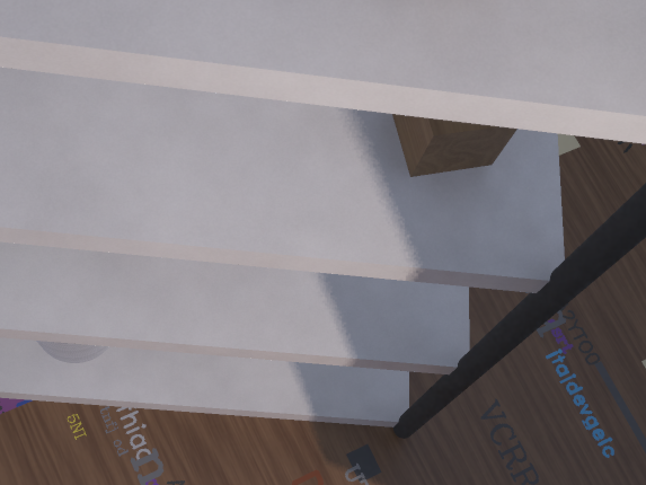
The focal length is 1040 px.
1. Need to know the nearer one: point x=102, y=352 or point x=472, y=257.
point x=472, y=257
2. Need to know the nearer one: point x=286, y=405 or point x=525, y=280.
point x=525, y=280
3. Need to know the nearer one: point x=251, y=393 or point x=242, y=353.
point x=242, y=353
